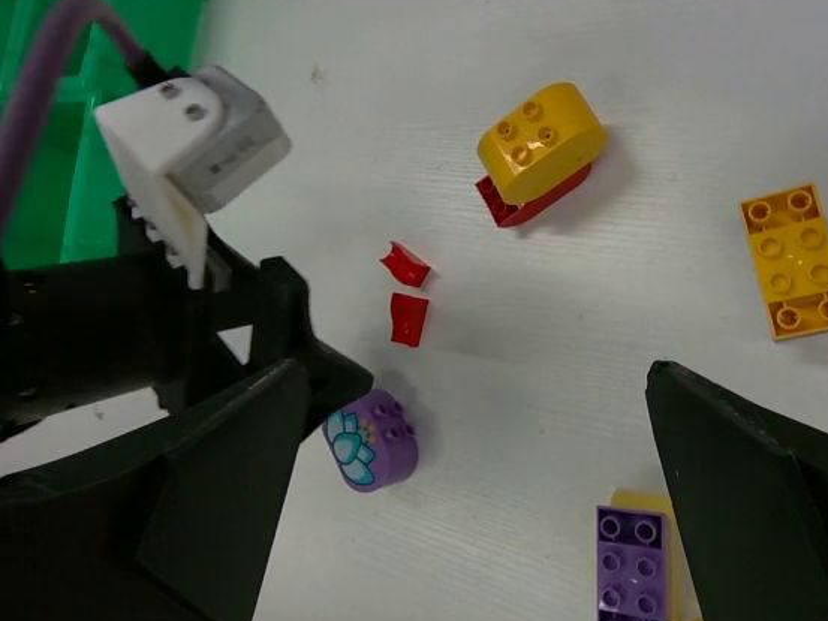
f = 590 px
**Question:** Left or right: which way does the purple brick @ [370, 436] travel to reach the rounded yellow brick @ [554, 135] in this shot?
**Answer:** right

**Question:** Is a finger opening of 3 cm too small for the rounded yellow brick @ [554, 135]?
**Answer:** yes

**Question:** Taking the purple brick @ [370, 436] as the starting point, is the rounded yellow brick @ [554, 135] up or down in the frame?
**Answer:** up

